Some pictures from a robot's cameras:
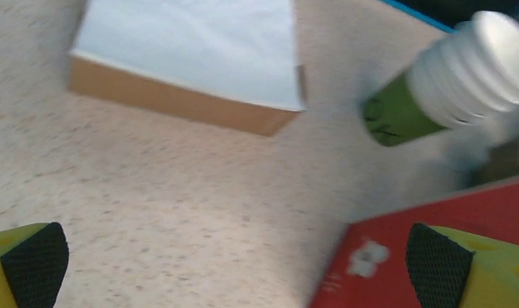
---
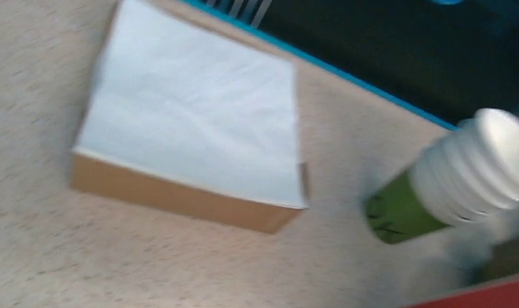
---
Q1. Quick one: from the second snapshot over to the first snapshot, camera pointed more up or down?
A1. Down.

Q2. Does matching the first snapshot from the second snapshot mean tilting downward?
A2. Yes.

